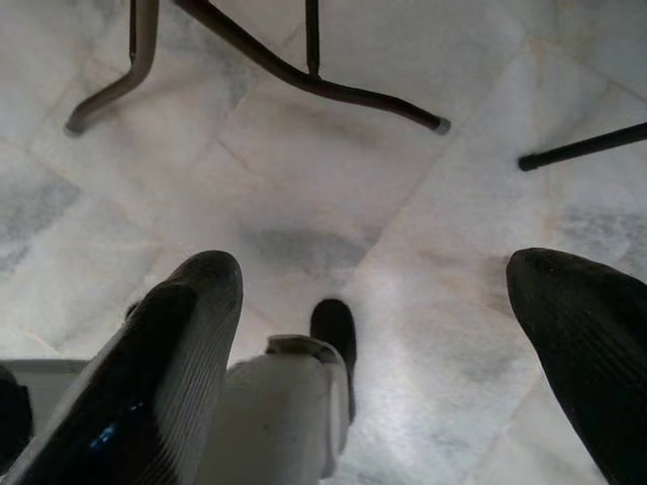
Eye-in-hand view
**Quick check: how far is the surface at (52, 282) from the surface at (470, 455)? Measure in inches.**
29 in

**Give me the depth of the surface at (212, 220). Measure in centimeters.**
67 cm

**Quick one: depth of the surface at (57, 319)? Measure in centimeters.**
68 cm

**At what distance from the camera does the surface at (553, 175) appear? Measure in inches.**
25 in

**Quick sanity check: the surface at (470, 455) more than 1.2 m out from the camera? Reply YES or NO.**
NO

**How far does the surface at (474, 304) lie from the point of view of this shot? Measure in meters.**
0.63 m

